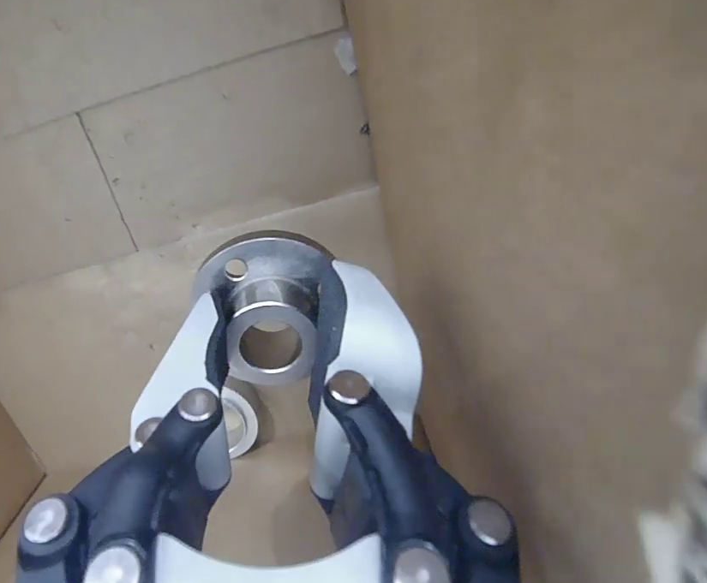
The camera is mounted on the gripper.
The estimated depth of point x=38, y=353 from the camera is 18.6cm.
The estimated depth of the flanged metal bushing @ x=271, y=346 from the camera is 12.7cm.
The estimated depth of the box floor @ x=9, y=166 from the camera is 15.0cm.
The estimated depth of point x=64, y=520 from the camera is 6.0cm.
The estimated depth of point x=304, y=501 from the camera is 18.1cm.
